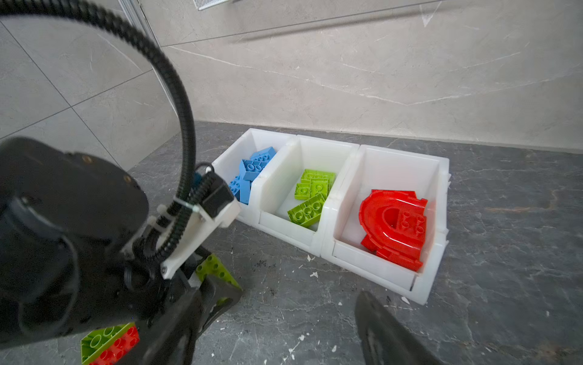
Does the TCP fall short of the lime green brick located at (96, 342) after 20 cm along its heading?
nope
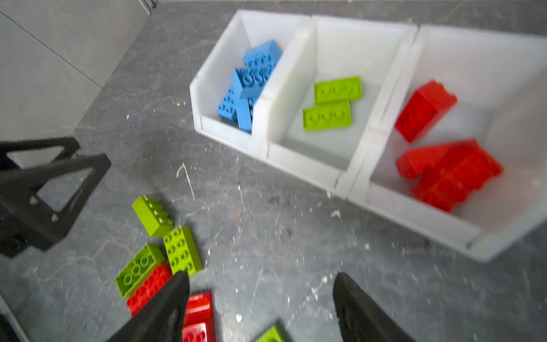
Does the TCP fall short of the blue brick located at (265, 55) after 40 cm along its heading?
nope
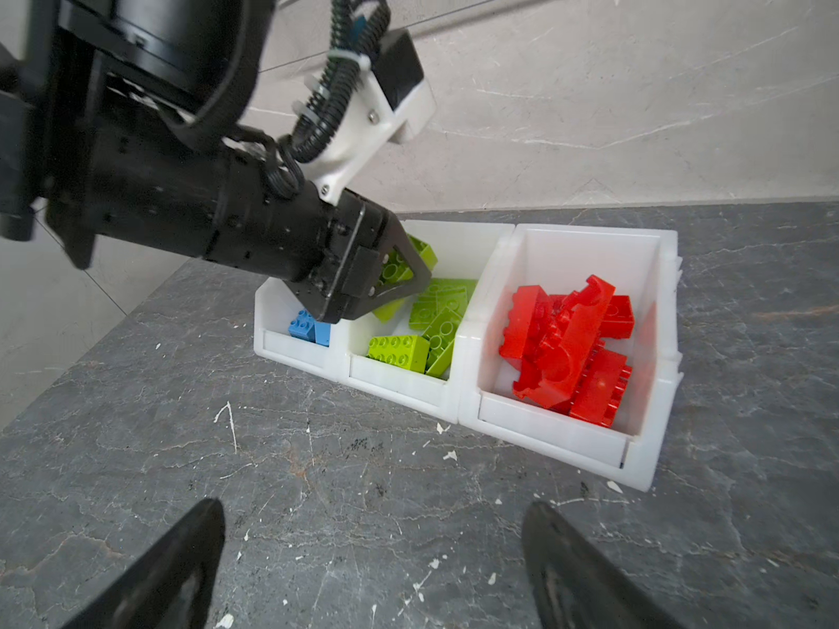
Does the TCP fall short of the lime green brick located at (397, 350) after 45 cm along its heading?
nope
